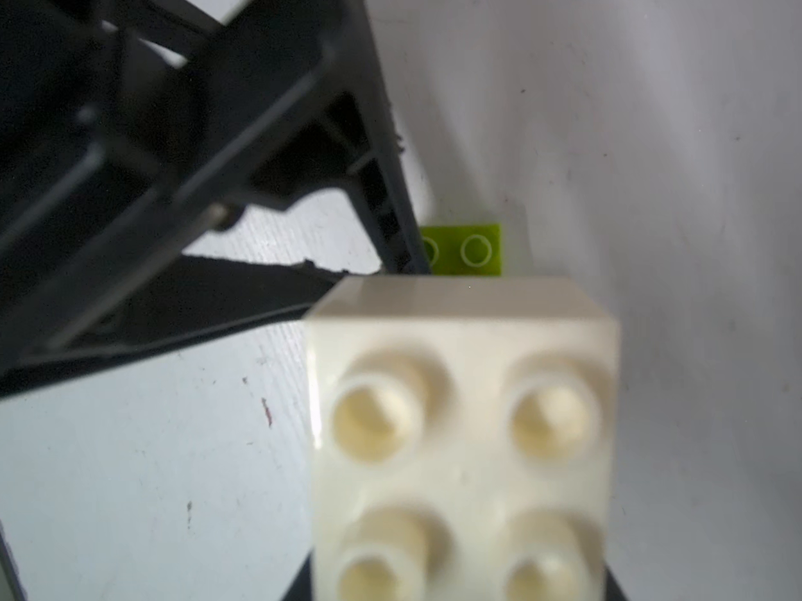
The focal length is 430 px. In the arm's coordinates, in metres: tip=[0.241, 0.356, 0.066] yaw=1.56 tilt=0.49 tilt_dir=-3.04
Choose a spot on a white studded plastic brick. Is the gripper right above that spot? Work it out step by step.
White studded plastic brick: pixel (462, 465)
Spot straight below the gripper: (456, 404)
Gap right in the picture ≈ 0.005 m
Gap up in the picture ≈ 0.023 m (as if seen from straight overhead; perspective puts the point's pixel below the landing spot)
Picture right, in the arm's axes = (cos(yaw), sin(yaw)) = (cos(1.56), sin(1.56)) = (0.011, 1.000)
Picture up, in the arm's axes = (-sin(yaw), cos(yaw)) = (-1.000, 0.011)
Move = gap right × picture right + gap up × picture up = 0.005 × (0.011, 1.000) + 0.023 × (-1.000, 0.011) = (-0.023, 0.005) m
New position = tip + move = (0.241, 0.356) + (-0.023, 0.005) = (0.218, 0.361) m
Length of the move = √((-0.023)² + 0.005²) = 0.024 m
Lined up (within 0.02 m)? 0.024 ≥ 0.02, so no
